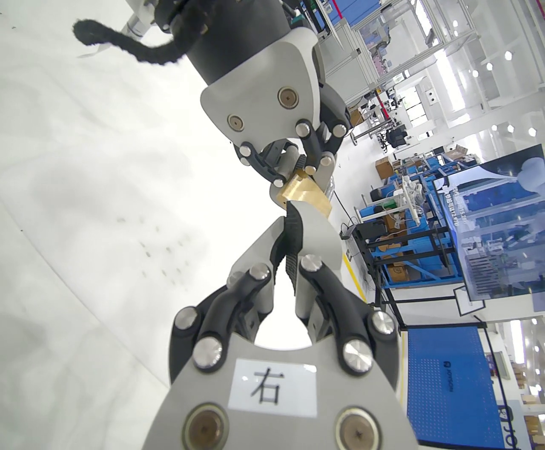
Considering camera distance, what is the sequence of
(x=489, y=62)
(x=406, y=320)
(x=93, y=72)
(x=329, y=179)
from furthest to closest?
(x=489, y=62), (x=406, y=320), (x=93, y=72), (x=329, y=179)

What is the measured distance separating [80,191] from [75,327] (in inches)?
5.51

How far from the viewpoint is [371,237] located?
2.404 m

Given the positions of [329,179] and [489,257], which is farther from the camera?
[489,257]

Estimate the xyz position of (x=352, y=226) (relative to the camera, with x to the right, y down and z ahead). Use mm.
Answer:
(944, 163, 2504)

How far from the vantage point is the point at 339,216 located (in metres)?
2.783

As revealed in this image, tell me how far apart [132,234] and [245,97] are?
21.7cm

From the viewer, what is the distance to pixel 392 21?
8.122 feet

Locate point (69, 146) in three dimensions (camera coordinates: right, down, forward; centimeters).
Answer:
(-23.4, -7.5, 20.8)

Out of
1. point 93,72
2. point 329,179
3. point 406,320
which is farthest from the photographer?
point 406,320

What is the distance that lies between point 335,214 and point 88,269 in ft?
8.838

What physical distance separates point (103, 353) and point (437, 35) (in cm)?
357.5

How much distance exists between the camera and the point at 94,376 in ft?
0.569

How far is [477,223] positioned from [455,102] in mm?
5175

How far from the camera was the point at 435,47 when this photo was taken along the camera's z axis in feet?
7.117

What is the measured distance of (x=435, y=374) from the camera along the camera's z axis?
2.253m

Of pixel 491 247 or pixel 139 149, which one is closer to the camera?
pixel 139 149

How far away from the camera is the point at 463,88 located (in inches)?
185.09

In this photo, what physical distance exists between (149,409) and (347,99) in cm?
356.0

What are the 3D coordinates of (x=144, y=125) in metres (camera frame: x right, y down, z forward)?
(-0.189, -0.124, 0.278)

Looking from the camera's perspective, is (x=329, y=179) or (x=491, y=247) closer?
(x=329, y=179)

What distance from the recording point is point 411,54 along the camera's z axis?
8.333 feet

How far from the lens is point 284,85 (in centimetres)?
10.5
